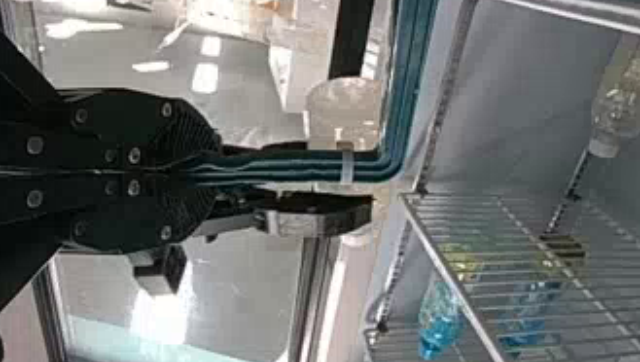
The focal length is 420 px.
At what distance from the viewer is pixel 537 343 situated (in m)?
0.58

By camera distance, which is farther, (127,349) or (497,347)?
(127,349)

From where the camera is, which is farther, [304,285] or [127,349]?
[127,349]

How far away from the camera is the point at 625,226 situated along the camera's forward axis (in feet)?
1.99

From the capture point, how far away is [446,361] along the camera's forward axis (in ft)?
2.62

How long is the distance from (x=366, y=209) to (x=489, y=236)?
17.24 inches

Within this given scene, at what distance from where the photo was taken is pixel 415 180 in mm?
604

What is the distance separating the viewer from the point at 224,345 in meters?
0.86

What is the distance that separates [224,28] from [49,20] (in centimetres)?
24.2

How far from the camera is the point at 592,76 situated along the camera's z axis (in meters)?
0.57

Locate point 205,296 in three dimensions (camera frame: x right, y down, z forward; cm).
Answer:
(-21.1, 21.5, 80.3)

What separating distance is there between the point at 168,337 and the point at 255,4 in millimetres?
665

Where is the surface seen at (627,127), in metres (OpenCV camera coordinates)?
(0.344, -0.060, 0.444)

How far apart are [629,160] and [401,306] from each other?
0.43 m

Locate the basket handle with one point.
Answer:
[407, 76]

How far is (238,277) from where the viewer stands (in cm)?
77.0

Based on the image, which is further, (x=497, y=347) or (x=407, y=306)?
(x=407, y=306)

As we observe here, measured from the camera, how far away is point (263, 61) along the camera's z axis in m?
0.59
